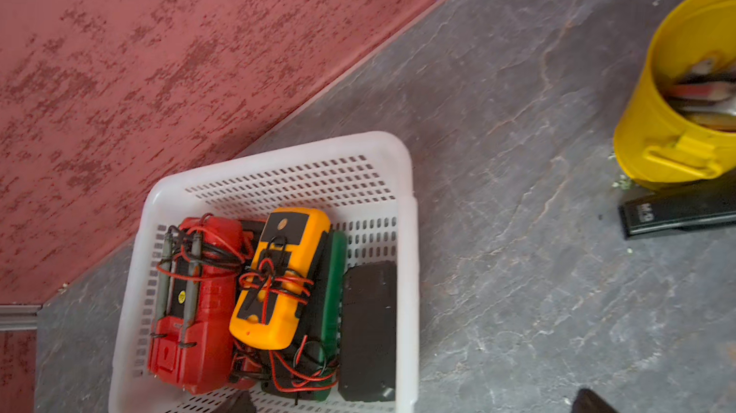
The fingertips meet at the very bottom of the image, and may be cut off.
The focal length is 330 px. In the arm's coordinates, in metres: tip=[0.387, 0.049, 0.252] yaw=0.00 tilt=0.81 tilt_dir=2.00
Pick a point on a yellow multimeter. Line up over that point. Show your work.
Yellow multimeter: at (270, 303)
Going straight down, the gripper lands at: (511, 348)
Error right in the picture ≈ -0.213 m
Error up in the picture ≈ 0.036 m
Picture right, in the arm's axes = (cos(yaw), sin(yaw)) = (cos(0.00), sin(0.00)) = (1.000, 0.000)
Picture up, in the arm's axes = (-sin(yaw), cos(yaw)) = (0.000, 1.000)
Move = error right × picture right + error up × picture up = -0.213 × (1.000, 0.000) + 0.036 × (0.000, 1.000) = (-0.213, 0.036) m
Goal = tip + move = (0.387, 0.049) + (-0.213, 0.036) = (0.174, 0.085) m
Distance to move = √((-0.213)² + 0.036²) = 0.216 m
Lined up before moving (within 0.02 m)? 0.216 ≥ 0.02, so no
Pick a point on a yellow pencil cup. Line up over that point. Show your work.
Yellow pencil cup: at (670, 150)
Going straight down, the gripper lands at: (511, 348)
Error right in the picture ≈ 0.123 m
Error up in the picture ≈ 0.130 m
Picture right, in the arm's axes = (cos(yaw), sin(yaw)) = (cos(0.00), sin(0.00)) = (1.000, 0.000)
Picture up, in the arm's axes = (-sin(yaw), cos(yaw)) = (0.000, 1.000)
Move = error right × picture right + error up × picture up = 0.123 × (1.000, 0.000) + 0.130 × (0.000, 1.000) = (0.123, 0.130) m
Goal = tip + move = (0.387, 0.049) + (0.123, 0.130) = (0.510, 0.179) m
Distance to move = √(0.123² + 0.130²) = 0.179 m
Lined up before moving (within 0.02 m)? 0.179 ≥ 0.02, so no
